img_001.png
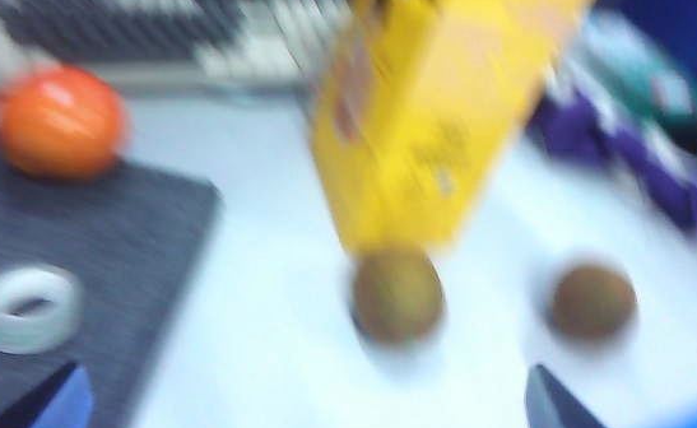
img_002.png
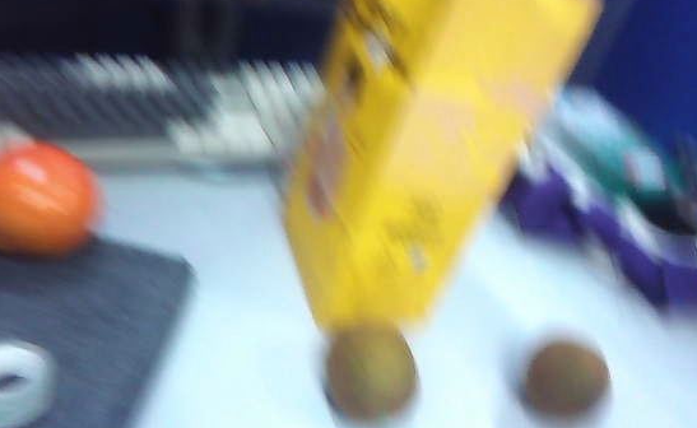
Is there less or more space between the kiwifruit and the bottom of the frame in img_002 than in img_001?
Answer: less
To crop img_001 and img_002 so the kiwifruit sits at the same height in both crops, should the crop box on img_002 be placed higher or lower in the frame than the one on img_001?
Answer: lower
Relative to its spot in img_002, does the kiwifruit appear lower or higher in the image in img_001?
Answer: higher
